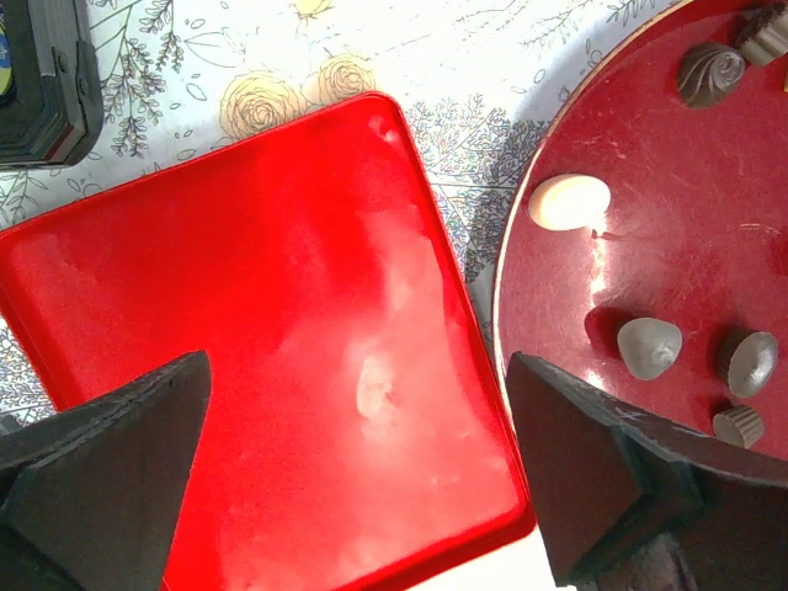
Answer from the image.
The camera sees the round plate seen at (739,175) at a depth of 10.8 in.
distance from the black case seen at (40,132) to the red lid seen at (265,257) is roughly 4.1 in
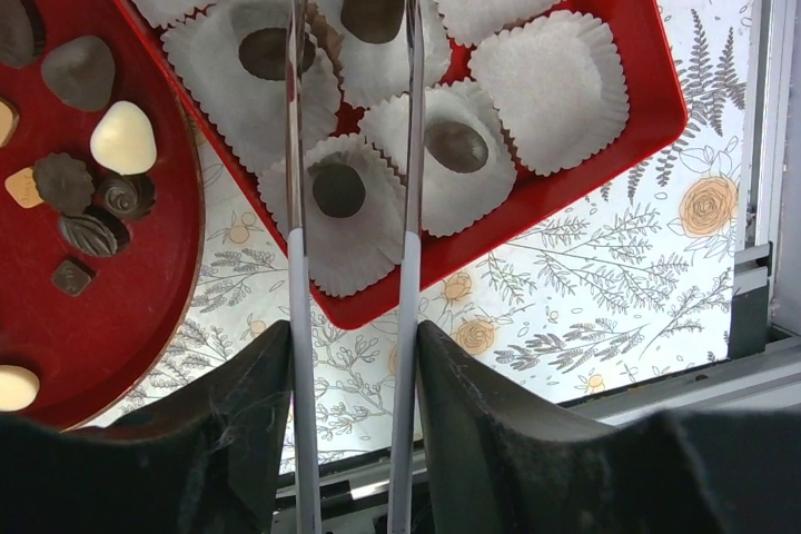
The camera sees the red plate seen at (87,339) at a depth of 11.3 in.
distance from the red box seen at (543,195) to the dark chocolate seen at (78,69) is roughly 9.6 in
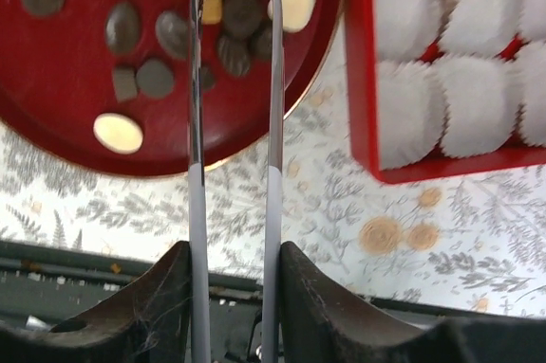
The camera sees the chocolate seen at (122,25) at a depth of 11.7 in.
distance from the chocolate seen at (122,25) to the round plate seen at (33,63) is roughly 3.3 in
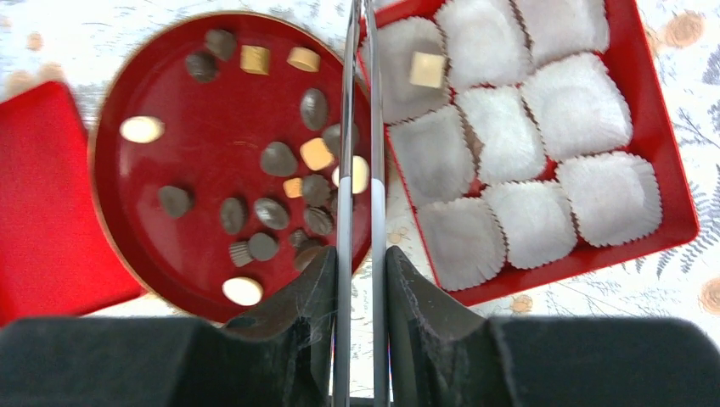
The camera sees the chocolate seen at (278,161) at a depth of 13.6 in.
distance from the chocolate seen at (278,161) to the round plate seen at (228,114) is roughly 3.0 in
